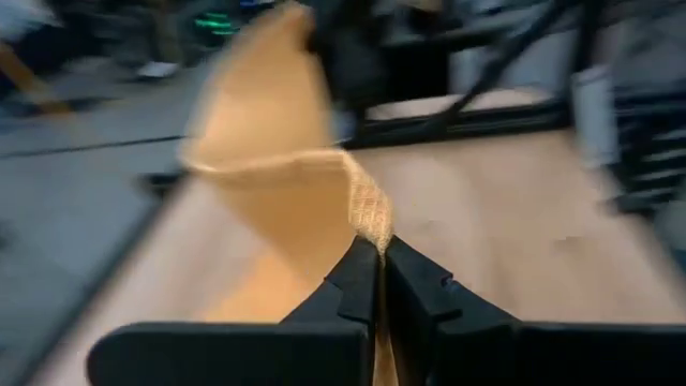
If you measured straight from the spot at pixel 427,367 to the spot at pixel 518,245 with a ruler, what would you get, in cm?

44.3 centimeters

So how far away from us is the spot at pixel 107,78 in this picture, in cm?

427.9 centimeters

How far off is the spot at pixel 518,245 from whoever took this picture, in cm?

45.5 centimeters

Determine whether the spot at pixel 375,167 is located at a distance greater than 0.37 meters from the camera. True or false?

true

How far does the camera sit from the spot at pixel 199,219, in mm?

607 millimeters

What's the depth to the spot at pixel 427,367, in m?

0.067 meters

